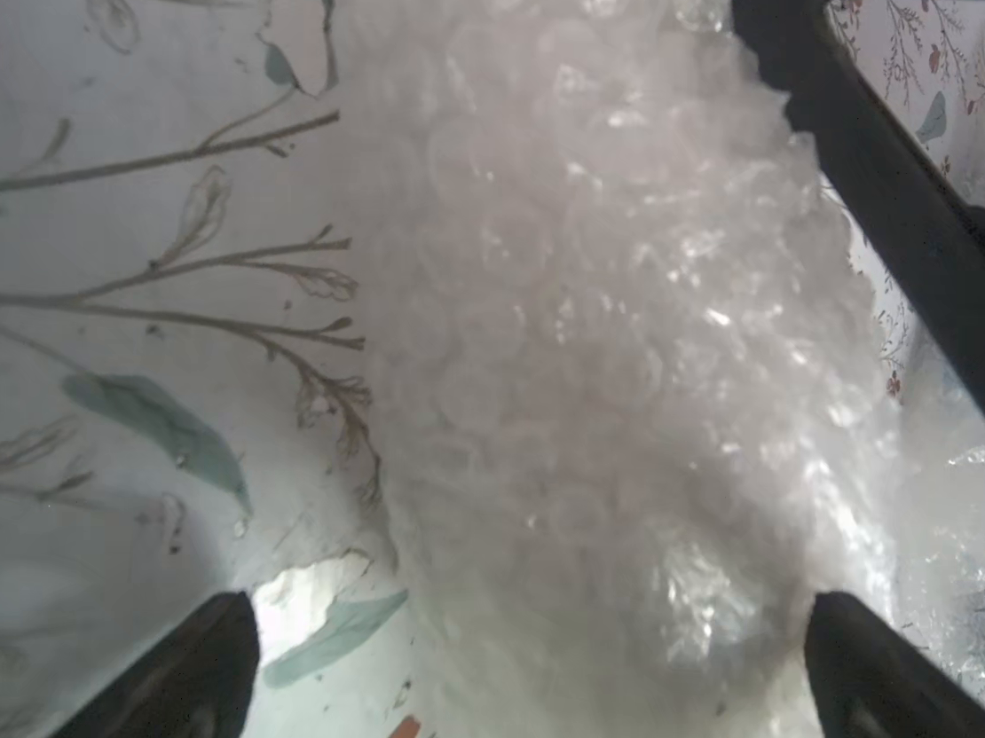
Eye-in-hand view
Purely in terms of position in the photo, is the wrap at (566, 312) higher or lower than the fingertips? higher
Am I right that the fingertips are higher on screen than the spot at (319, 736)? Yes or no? yes
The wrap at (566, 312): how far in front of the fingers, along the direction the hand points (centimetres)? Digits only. 1.4
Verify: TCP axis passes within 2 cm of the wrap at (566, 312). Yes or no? no
